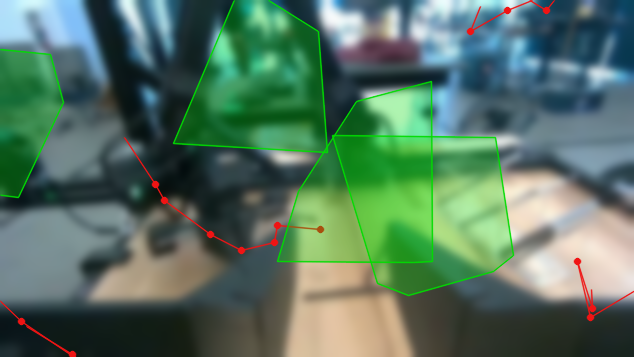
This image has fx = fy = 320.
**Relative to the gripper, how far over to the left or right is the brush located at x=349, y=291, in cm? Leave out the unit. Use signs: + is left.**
-2.8

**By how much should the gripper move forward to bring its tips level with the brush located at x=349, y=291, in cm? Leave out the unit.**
19.6

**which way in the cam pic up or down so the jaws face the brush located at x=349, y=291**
down

